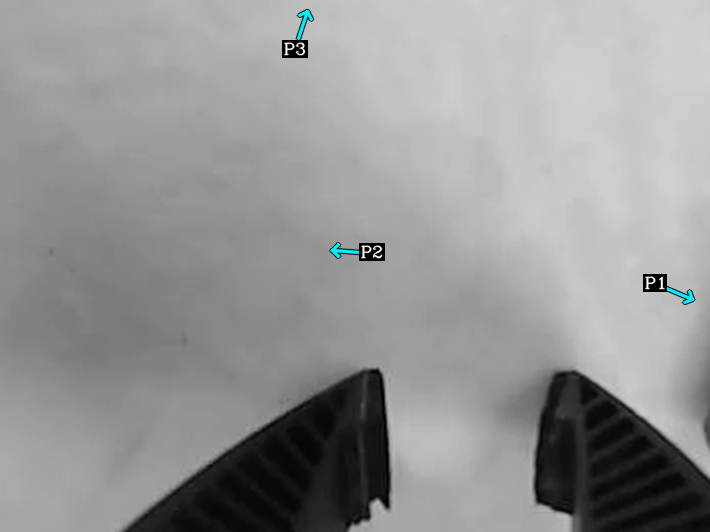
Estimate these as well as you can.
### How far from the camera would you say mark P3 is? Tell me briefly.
10.2 centimeters or so.

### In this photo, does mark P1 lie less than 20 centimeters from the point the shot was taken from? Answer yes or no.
yes

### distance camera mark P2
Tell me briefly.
Close to 11.5 centimeters.

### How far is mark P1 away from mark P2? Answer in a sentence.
That's roughly 4.5 centimeters.

